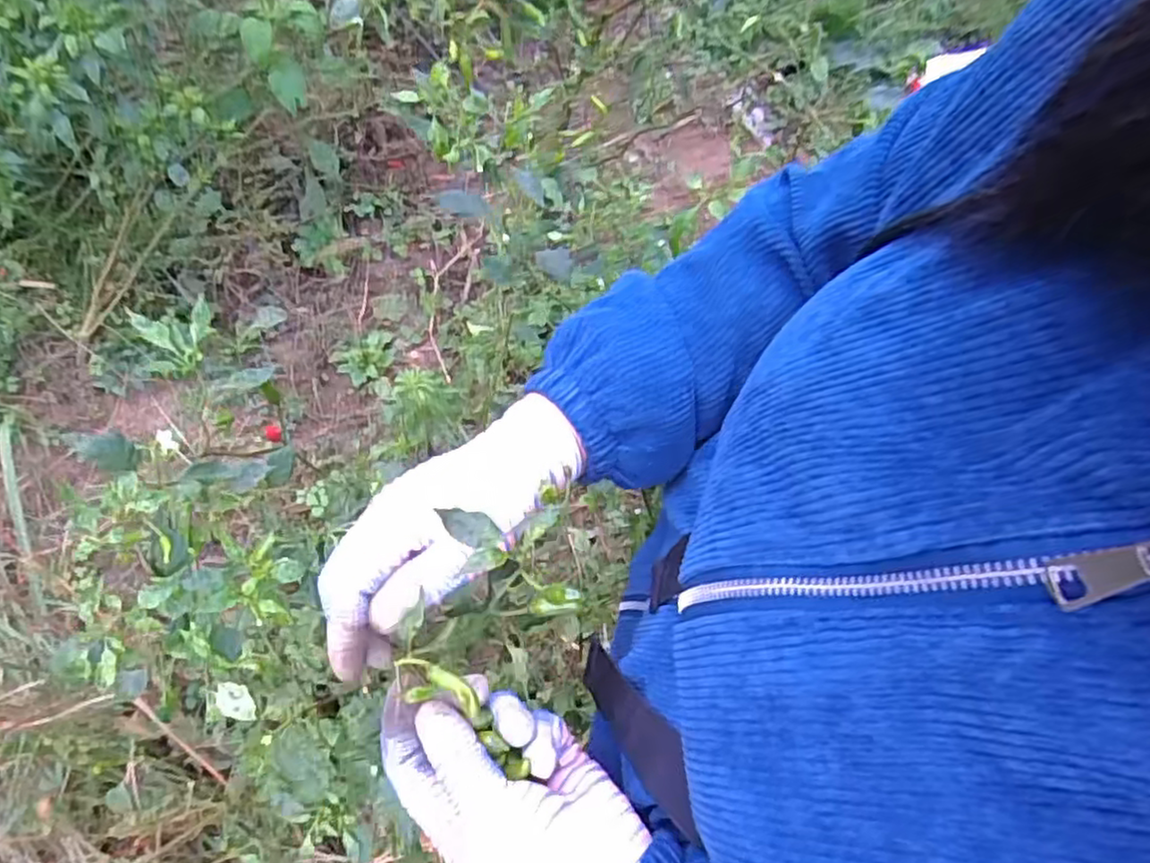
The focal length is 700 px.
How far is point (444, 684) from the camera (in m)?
0.31
